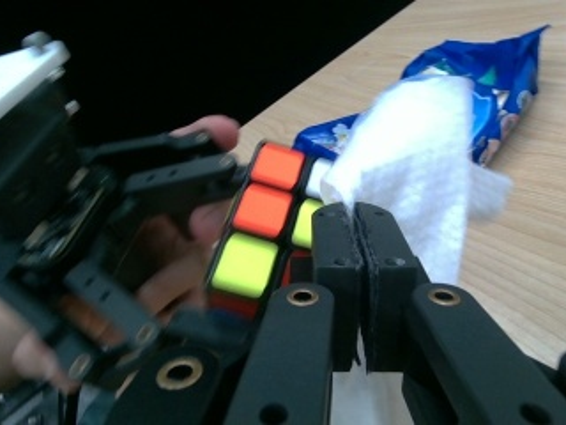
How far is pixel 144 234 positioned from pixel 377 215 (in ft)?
0.431

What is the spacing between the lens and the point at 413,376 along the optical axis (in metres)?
0.072

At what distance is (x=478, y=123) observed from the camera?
0.874 feet

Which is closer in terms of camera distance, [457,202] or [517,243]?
[457,202]

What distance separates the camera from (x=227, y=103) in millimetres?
757

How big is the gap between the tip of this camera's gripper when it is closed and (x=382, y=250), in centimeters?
3.2

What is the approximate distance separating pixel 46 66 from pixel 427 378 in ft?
0.494

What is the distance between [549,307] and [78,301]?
0.204 metres

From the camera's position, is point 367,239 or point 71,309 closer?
point 367,239

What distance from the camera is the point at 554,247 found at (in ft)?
0.611

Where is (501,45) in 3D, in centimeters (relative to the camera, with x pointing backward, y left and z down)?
(-28.4, -17.1, -13.1)

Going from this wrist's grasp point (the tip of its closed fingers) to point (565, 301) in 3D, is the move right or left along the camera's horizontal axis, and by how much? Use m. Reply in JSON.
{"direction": "right", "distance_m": 0.111}

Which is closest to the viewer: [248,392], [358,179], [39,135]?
[248,392]

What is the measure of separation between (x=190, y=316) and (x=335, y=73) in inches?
16.72

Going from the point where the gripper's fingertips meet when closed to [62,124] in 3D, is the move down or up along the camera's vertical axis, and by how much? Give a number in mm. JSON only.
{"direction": "up", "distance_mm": 40}

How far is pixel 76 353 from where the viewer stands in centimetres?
13.1

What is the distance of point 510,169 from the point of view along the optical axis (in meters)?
0.238

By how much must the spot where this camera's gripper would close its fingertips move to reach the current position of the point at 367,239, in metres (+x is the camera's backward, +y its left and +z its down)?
(0.026, 0.000, 0.000)

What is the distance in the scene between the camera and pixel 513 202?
0.217 m

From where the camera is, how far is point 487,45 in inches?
11.93

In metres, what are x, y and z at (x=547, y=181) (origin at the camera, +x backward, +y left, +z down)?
(-0.216, -0.159, -0.019)

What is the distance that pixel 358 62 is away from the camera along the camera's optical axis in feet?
1.561

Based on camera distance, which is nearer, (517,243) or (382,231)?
(382,231)

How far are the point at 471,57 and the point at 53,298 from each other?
34.0 centimetres

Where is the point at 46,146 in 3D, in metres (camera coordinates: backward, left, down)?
(-0.150, 0.087, -0.025)

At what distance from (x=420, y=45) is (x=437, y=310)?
1.459 ft

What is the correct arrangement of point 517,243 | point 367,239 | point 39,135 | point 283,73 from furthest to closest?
point 283,73
point 517,243
point 39,135
point 367,239
